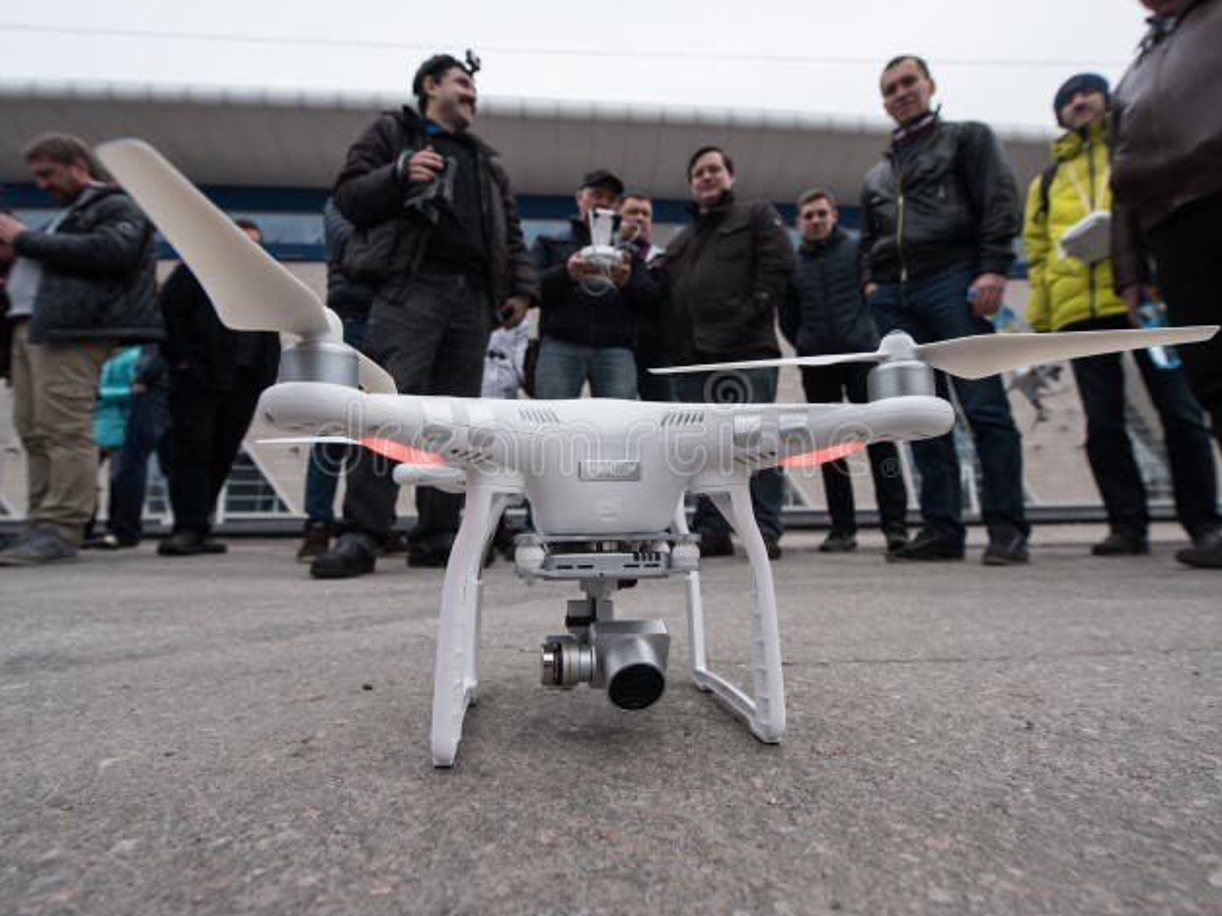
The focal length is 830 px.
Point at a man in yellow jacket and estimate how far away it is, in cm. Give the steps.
Location: (1102, 308)
Endpoints: (1067, 78), (1145, 550)
Span in the image = sqrt((1145 - 1067)**2 + (550 - 78)**2) = 478 px
True span ~ 151.0 cm
Depth = focal length * true span / span in the image = 830 * 151.0 / 478 = 262.2 cm
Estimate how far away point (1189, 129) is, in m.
1.919
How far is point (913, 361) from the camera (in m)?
0.907
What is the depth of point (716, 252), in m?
2.775
